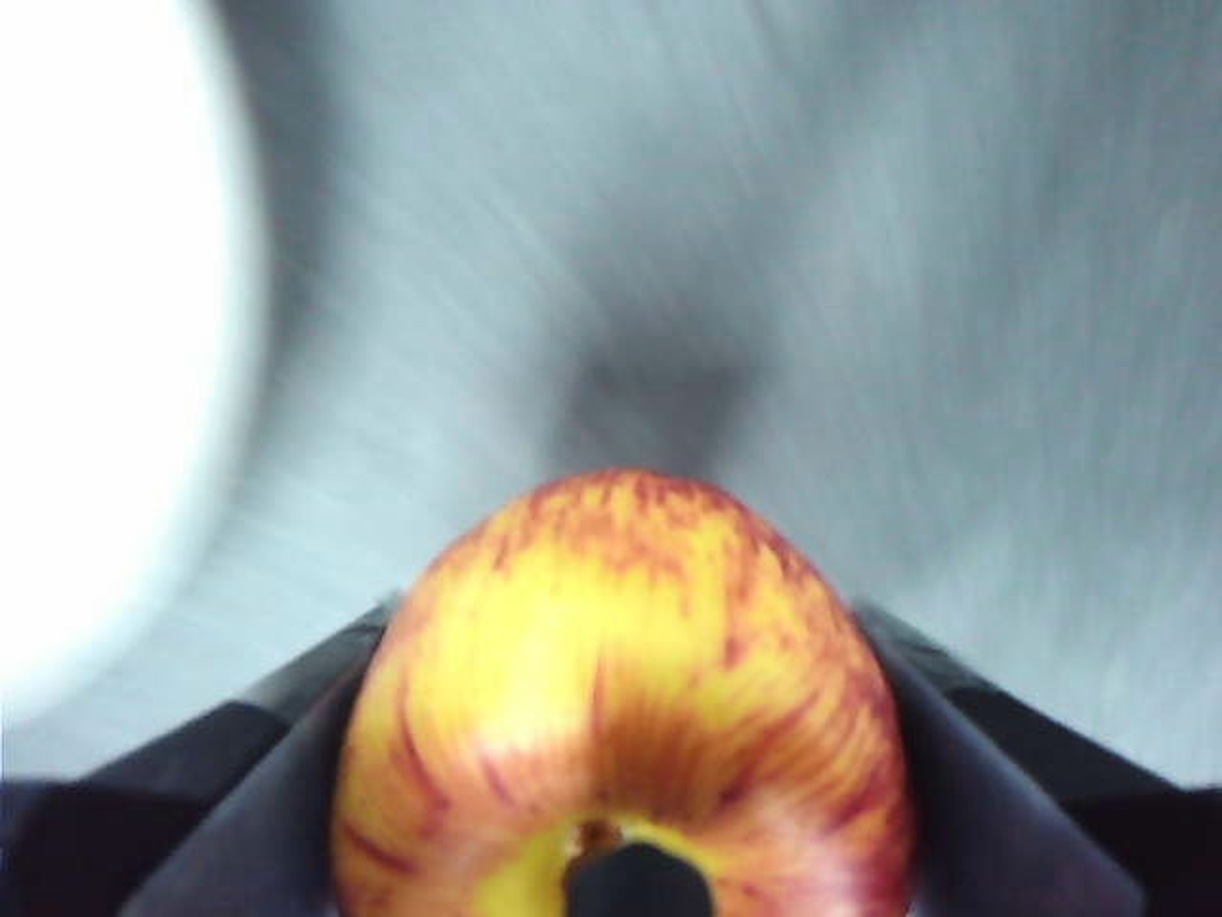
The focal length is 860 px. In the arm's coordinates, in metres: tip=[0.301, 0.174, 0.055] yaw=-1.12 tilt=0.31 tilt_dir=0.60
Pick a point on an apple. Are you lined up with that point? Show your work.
Apple: at (621, 719)
Going straight down, the gripper lands at: (625, 622)
Gap right in the image: about 0.002 m
Gap up in the image: about 0.005 m, ignoring height (the point only appears below the landing spot because of the viewpoint)
Image right, in the arm's axes = (cos(yaw), sin(yaw)) = (cos(-1.12), sin(-1.12)) = (0.436, -0.900)
Image up, in the arm's axes = (-sin(yaw), cos(yaw)) = (0.900, 0.436)
Move = gap right * image right + gap up * image up = 0.002 * (0.436, -0.900) + 0.005 * (0.900, 0.436) = (0.005, 0.000) m
Target = tip + move = (0.301, 0.174) + (0.005, 0.000) = (0.306, 0.174) m
Length of the move = sqrt(0.005^2 + 0.000^2) = 0.005 m
Lined up (within 0.02 m)? 0.005 < 0.02, so yes
